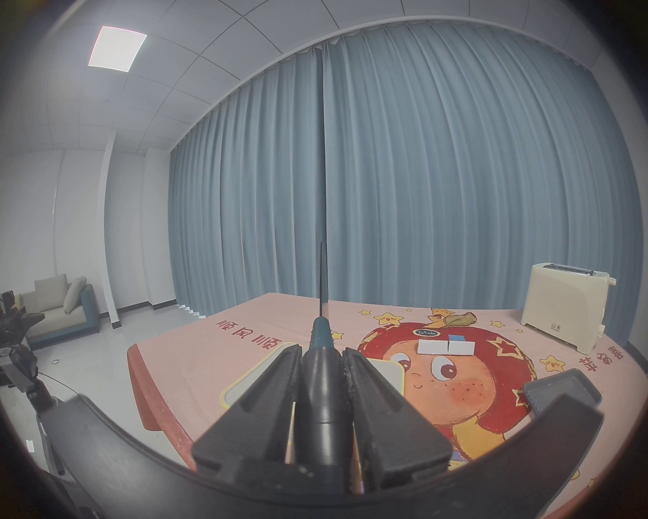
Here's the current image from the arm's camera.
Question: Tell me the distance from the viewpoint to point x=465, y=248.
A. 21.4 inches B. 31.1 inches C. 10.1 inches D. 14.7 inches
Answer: B.

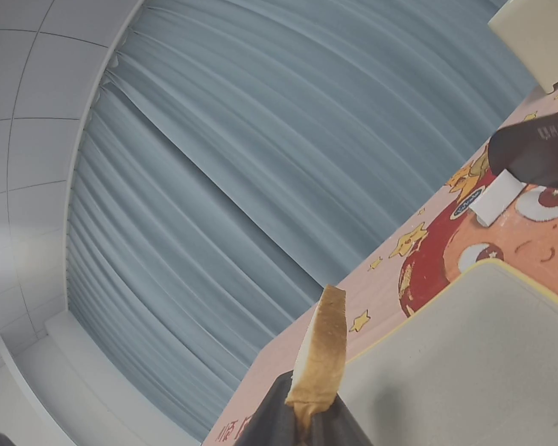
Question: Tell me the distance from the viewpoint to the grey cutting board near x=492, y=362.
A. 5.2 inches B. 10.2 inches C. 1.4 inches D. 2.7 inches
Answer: D.

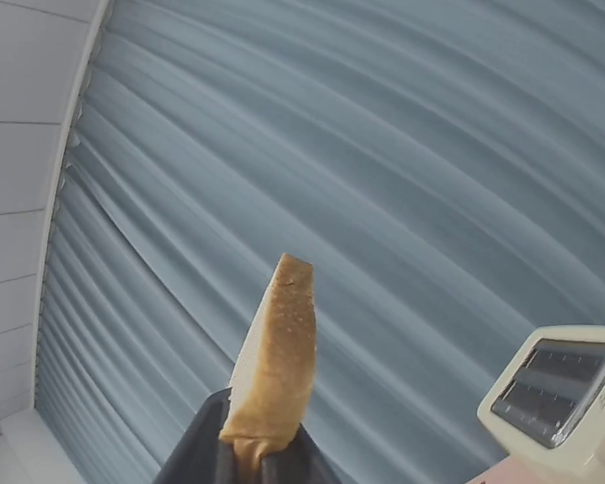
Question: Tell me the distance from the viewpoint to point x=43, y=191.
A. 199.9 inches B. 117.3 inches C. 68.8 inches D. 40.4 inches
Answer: C.

